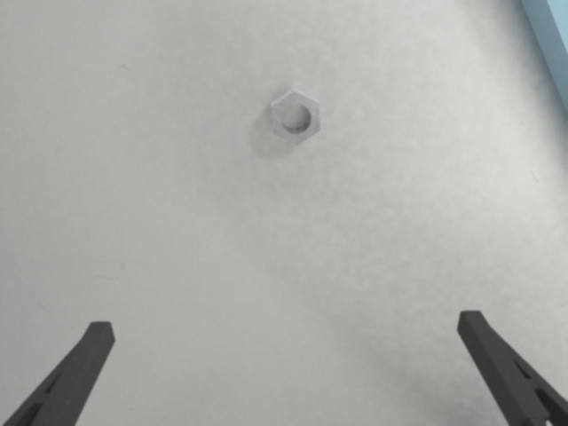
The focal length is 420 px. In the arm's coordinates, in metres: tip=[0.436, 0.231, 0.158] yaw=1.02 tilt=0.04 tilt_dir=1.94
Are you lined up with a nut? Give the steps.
Nut: at (299, 131)
Going straight down, the gripper lands at: (278, 203)
Error right in the image ≈ 0.010 m
Error up in the image ≈ 0.035 m
Image right, in the arm's axes = (cos(yaw), sin(yaw)) = (cos(1.02), sin(1.02)) = (0.523, 0.852)
Image up, in the arm's axes = (-sin(yaw), cos(yaw)) = (-0.852, 0.523)
Move = error right × image right + error up × image up = 0.010 × (0.523, 0.852) + 0.035 × (-0.852, 0.523) = (-0.025, 0.027) m
Target = tip + move = (0.436, 0.231) + (-0.025, 0.027) = (0.411, 0.258) m
Distance to move = √((-0.025)² + 0.027²) = 0.037 m
Lined up (within 0.02 m)? 0.037 ≥ 0.02, so no
